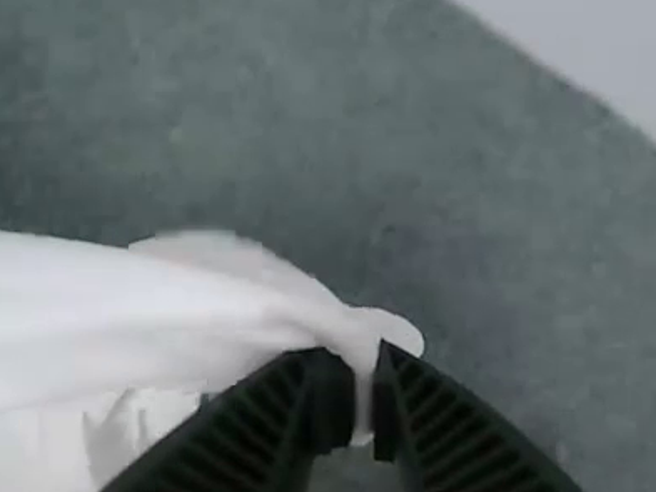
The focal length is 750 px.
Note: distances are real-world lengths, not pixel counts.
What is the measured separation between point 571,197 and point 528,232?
1.92 inches

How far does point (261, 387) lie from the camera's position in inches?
4.60

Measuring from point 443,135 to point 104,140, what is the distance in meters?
0.20

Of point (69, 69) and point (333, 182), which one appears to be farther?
point (333, 182)

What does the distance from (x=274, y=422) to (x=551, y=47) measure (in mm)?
430

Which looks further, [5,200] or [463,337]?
[463,337]

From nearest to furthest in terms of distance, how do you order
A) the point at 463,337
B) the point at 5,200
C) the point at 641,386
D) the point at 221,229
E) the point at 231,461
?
the point at 231,461
the point at 5,200
the point at 221,229
the point at 463,337
the point at 641,386

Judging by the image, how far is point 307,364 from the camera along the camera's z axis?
125mm

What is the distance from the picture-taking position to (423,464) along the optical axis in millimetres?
100

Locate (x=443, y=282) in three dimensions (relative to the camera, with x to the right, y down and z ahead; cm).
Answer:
(6.7, 2.1, 43.2)

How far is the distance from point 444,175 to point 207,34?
0.16 metres

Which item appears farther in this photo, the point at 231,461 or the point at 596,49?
the point at 596,49

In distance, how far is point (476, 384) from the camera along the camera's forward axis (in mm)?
427

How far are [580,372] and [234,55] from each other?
0.28 metres

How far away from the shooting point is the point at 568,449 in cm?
44.6

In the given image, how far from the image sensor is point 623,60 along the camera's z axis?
1.532 ft

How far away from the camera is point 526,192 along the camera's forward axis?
0.47 meters

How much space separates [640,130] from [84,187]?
0.38 meters

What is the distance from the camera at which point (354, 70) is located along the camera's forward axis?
1.429 ft

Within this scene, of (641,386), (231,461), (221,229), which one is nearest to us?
(231,461)

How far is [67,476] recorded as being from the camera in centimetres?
28.6

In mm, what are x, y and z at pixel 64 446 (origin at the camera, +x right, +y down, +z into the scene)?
(-94, 72, 286)

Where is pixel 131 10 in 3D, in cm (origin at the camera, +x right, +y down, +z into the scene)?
(-9.7, -11.7, 38.4)
